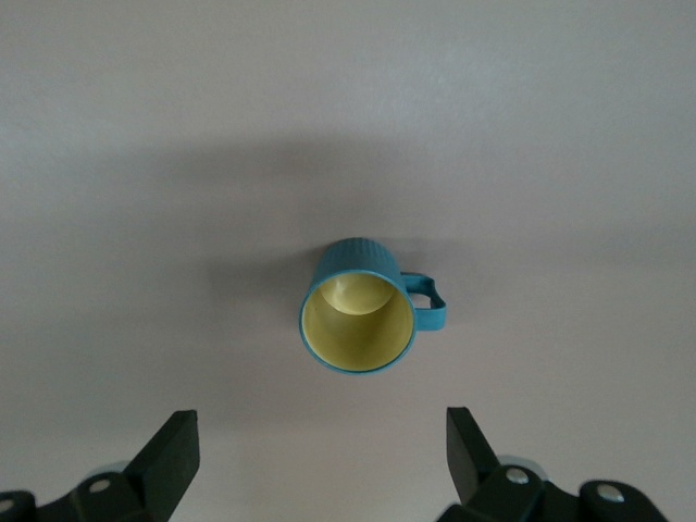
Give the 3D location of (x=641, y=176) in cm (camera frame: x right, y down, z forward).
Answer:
(24.6, -7.3, 35.3)

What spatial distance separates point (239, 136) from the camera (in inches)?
13.69

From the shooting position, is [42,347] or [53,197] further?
[42,347]

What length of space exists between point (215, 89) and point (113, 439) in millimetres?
377

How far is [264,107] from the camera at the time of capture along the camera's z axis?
1.117 ft

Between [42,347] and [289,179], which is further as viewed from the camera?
[42,347]

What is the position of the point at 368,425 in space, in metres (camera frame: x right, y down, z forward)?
(0.018, 0.169, 0.436)

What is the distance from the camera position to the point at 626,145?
34.5cm

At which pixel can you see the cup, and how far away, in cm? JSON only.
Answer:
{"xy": [359, 309], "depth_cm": 39.3}

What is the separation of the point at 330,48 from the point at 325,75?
0.066 feet

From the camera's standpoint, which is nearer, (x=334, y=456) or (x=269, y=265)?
(x=269, y=265)

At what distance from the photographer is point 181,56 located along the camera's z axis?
1.079 feet

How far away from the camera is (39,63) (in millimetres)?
332

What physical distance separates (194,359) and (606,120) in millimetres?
427

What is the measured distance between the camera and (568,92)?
33.3cm

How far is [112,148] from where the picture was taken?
352 millimetres

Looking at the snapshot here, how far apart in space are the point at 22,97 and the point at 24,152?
0.04m

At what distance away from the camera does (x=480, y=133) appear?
0.34 meters
